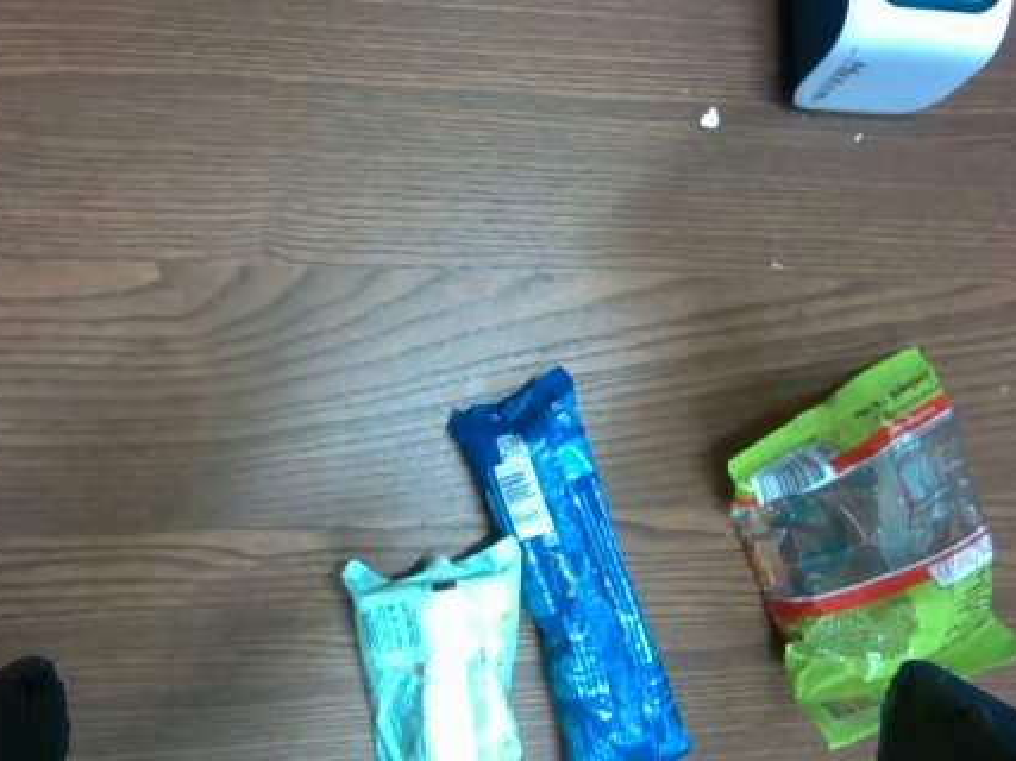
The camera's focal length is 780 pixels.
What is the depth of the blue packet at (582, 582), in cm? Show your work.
True size ≈ 4.8 cm
Opposite edges: (526, 602), (626, 568)
Size in the image = sqrt((626 - 526)^2 + (602 - 568)^2) = 106 px
Distance = focal length * true size / size in the image = 780 * 4.8 / 106 = 35.3 cm
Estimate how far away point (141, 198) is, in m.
0.35
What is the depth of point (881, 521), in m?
0.38
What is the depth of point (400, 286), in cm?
37.3
